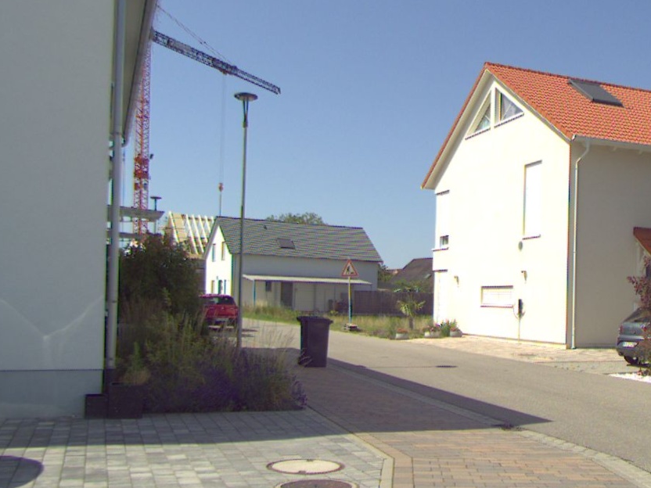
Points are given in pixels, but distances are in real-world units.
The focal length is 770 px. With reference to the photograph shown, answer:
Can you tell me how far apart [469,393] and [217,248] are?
56485mm

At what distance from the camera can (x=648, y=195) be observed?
22104 millimetres

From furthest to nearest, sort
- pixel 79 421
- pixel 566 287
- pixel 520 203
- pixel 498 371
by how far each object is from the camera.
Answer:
pixel 520 203 > pixel 566 287 > pixel 498 371 > pixel 79 421

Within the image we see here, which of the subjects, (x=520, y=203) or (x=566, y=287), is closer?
(x=566, y=287)

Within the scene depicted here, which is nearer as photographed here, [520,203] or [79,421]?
[79,421]

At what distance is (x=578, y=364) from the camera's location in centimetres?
1581

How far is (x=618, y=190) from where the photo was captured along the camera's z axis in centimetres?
2172

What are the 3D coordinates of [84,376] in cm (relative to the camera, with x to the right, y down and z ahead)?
(-275, 149, 941)

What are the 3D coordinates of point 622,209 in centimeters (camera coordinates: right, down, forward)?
(874, -99, 2180)

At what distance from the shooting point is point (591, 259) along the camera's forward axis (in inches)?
844

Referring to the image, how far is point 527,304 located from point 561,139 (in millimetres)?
4861

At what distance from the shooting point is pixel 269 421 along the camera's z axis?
29.0 feet

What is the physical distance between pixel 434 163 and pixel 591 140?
926 centimetres

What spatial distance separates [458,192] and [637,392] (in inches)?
675

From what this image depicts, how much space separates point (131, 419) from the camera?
8831 millimetres

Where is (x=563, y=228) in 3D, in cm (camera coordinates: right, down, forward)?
(677, -45, 2124)

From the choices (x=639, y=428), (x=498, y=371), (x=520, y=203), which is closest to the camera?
(x=639, y=428)

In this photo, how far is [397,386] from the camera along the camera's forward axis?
12.4 m

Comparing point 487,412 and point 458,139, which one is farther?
point 458,139

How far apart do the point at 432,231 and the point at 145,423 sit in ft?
74.7

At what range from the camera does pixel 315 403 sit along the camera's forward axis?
1004 centimetres

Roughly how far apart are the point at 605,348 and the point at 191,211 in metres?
65.6

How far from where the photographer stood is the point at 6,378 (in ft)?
30.2
